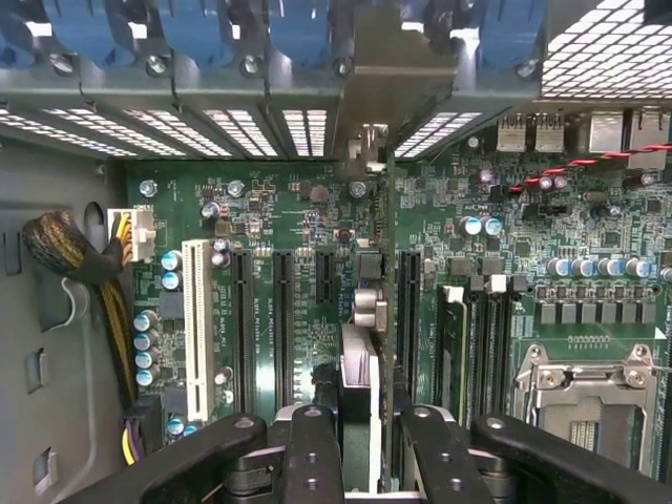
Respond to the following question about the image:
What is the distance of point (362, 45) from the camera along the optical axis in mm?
83

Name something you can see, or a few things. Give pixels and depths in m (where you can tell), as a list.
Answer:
- processor socket (588, 399): 0.210 m
- green motherboard (274, 214): 0.199 m
- gpu (391, 316)

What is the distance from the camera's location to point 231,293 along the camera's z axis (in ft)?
0.656

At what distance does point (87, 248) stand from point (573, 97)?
19.0 centimetres

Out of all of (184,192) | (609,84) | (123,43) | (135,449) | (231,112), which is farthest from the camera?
(184,192)

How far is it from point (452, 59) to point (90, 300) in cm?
17.0

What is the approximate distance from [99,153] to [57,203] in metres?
0.027

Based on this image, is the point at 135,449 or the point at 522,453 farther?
the point at 135,449

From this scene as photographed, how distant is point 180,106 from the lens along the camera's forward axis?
0.329 feet

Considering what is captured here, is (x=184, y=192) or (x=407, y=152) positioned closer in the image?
(x=407, y=152)

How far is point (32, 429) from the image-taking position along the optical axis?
0.143m

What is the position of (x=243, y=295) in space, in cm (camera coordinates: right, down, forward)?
(-4.4, 1.9, 20.0)

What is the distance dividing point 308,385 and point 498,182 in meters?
0.137

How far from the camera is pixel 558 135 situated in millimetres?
185

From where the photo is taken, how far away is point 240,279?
198mm

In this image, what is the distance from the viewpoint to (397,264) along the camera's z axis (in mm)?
202

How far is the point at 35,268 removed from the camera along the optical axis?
0.471 ft

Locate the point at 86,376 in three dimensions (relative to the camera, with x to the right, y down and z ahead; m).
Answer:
(-0.106, 0.051, 0.175)
